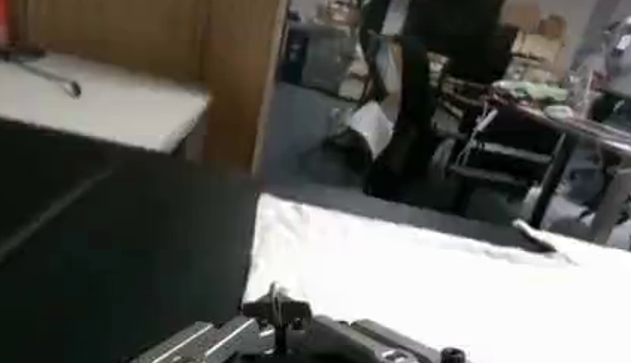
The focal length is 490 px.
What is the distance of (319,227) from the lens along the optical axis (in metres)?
0.564

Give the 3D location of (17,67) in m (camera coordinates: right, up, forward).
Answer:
(-0.669, 0.256, 1.029)

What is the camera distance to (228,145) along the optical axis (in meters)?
1.239

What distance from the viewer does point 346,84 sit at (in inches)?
235.11

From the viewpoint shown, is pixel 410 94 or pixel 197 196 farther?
pixel 410 94

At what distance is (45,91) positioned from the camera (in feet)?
2.935

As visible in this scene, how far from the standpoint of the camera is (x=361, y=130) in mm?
3684

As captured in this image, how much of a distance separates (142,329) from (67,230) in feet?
0.517

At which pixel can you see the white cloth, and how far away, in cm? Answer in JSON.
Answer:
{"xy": [494, 303], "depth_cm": 48.2}

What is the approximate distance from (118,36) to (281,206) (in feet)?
3.287

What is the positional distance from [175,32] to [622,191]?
1.577 m

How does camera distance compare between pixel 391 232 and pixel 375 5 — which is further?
pixel 375 5

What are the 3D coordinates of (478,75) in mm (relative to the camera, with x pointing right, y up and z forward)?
(790, 522, 2553)

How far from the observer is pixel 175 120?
896mm

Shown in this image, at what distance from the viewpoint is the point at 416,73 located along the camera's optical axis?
1812 mm

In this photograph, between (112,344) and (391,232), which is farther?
(391,232)

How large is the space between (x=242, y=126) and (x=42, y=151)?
63.5cm

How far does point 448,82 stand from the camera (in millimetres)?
2598
